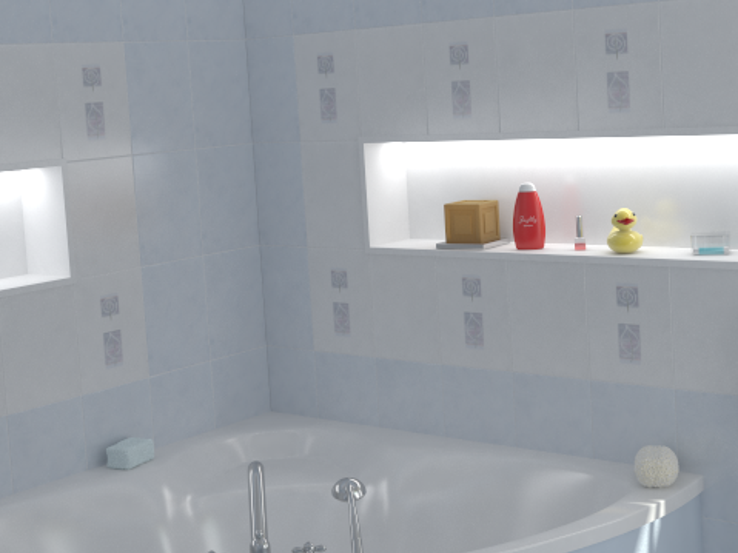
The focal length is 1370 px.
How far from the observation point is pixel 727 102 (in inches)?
131

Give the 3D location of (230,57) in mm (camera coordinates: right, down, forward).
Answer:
(-440, -695, 4317)

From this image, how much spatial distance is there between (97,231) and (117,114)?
348mm

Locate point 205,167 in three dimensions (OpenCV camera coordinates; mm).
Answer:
(-509, -342, 4257)

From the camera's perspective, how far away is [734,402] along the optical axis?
346 centimetres

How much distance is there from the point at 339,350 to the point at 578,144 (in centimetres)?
102

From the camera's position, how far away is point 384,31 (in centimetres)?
400

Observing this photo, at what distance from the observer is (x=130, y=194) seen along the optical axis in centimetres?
403

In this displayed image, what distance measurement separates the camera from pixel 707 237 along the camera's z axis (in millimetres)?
3516

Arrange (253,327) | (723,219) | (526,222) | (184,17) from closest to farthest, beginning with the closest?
1. (723,219)
2. (526,222)
3. (184,17)
4. (253,327)

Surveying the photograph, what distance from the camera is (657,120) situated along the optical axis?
3472 millimetres

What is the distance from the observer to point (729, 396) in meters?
3.46

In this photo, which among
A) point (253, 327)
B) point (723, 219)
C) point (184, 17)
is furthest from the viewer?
point (253, 327)

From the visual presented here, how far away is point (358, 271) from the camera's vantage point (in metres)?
4.20

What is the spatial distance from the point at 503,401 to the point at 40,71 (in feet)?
5.23

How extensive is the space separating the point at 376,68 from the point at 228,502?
1337 millimetres

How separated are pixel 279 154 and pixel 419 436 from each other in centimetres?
100

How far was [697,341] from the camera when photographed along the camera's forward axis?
11.5 ft

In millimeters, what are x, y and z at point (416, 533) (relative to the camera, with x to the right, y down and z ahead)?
(134, 719, 3865)

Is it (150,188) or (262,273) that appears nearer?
(150,188)

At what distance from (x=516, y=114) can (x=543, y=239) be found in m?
0.37

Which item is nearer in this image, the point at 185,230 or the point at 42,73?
the point at 42,73

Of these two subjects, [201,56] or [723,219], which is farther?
[201,56]
